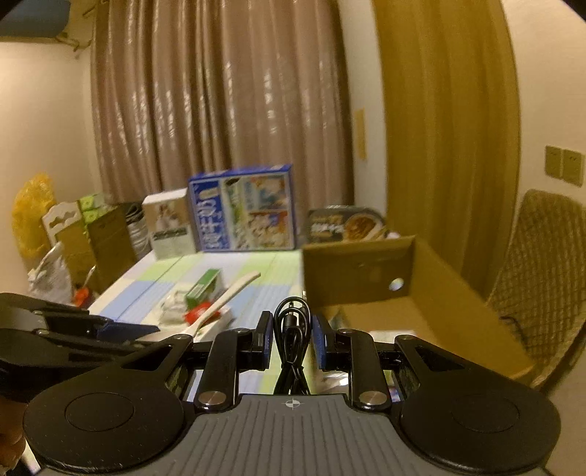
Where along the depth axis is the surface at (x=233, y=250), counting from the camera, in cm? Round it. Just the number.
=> 76
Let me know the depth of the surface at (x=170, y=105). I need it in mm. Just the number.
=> 1392
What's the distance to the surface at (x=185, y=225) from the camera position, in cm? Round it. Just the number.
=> 73
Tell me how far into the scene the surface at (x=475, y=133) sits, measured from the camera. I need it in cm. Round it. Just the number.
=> 63
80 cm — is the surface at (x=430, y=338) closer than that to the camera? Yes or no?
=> yes
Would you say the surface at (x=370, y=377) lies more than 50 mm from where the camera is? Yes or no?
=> yes
